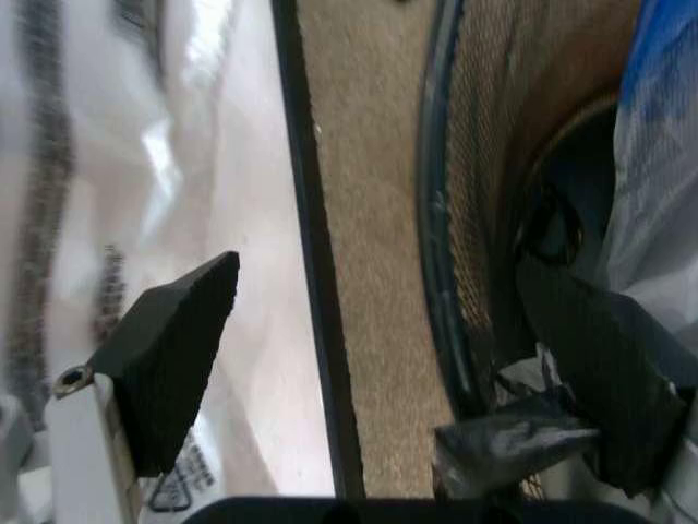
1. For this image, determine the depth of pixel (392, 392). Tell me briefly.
Maybe 0.379 m.
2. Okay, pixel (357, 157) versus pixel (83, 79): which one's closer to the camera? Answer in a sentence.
Pixel (83, 79) is nearer.
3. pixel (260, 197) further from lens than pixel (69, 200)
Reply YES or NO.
YES
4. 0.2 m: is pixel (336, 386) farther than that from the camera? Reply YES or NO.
YES
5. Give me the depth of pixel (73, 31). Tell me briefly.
0.145 m, roughly.
